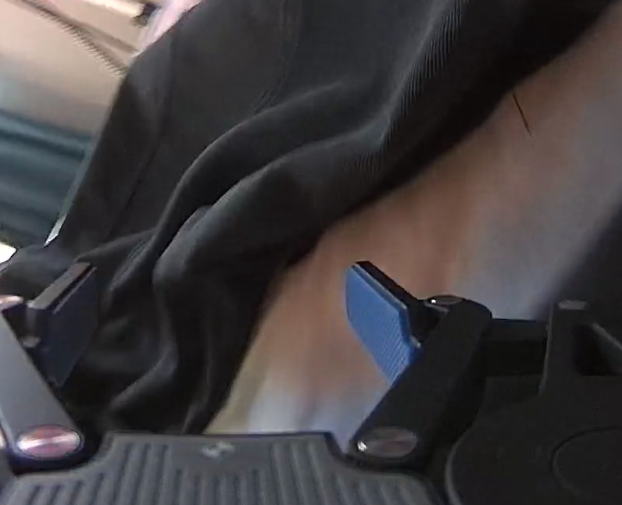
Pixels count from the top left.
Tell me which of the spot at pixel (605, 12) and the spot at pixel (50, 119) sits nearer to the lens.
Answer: the spot at pixel (605, 12)
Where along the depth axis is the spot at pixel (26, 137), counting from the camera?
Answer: 1.56 metres
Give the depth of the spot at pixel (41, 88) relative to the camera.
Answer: 1.52 metres
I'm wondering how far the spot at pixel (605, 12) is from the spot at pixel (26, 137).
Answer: 1.71 metres
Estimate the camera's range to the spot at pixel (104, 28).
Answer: 1.41 metres
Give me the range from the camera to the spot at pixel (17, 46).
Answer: 1.40 metres
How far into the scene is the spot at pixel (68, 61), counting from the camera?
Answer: 1.48 metres
